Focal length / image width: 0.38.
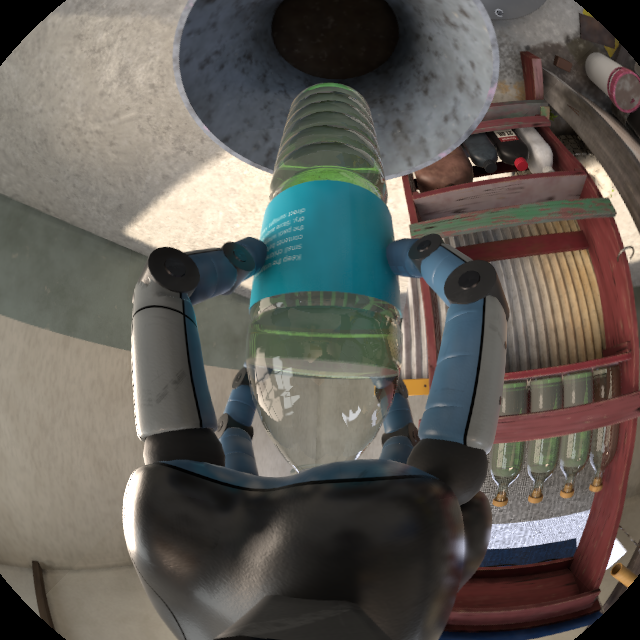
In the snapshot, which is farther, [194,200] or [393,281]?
[194,200]

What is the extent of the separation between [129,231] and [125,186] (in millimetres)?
480

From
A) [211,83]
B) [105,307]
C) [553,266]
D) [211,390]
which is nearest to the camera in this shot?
[211,83]

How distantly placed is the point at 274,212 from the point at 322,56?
51.6 centimetres

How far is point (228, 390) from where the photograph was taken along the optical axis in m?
2.138

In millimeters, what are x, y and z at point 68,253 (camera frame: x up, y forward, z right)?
(457, 1009, -1727)

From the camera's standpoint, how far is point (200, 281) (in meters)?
0.070

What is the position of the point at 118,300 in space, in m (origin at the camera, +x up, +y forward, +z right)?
(0.141, 1.362, -1.459)

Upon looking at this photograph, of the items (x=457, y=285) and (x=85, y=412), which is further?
(x=85, y=412)

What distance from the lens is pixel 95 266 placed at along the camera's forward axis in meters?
1.202

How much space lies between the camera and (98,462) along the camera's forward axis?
1002 millimetres

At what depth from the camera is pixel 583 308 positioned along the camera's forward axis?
397 millimetres

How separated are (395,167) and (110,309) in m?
1.901

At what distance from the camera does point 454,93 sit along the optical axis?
0.550ft

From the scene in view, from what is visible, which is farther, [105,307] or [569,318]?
[105,307]

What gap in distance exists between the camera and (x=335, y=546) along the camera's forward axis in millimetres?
19

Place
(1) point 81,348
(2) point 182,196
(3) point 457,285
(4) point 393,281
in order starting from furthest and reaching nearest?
(1) point 81,348, (2) point 182,196, (4) point 393,281, (3) point 457,285

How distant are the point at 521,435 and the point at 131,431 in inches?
82.67

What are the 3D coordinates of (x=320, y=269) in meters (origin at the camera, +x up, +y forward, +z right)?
(0.020, 0.096, 0.000)

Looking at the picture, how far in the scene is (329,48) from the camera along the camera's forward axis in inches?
10.82

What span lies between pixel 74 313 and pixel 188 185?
117.9 cm

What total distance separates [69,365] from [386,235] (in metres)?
1.918

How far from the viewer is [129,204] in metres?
0.991
